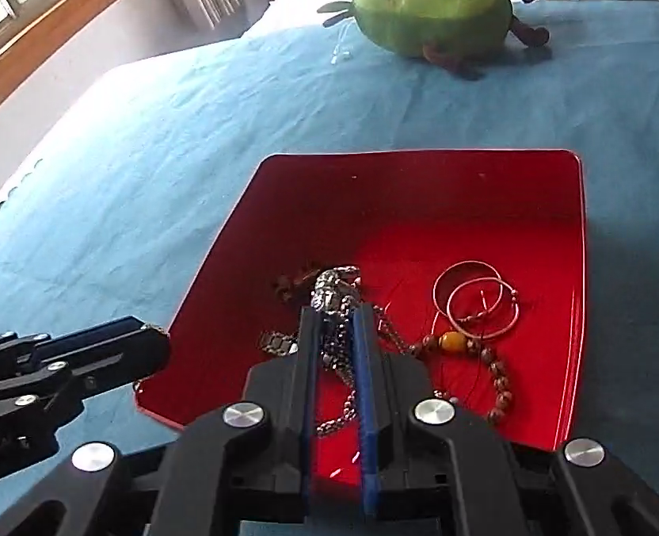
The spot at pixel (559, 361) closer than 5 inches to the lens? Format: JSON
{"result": false}

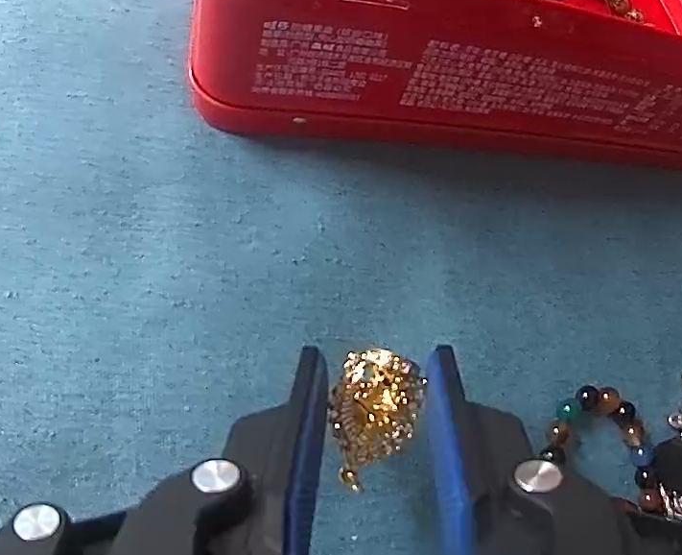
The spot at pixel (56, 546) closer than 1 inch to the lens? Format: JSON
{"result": false}

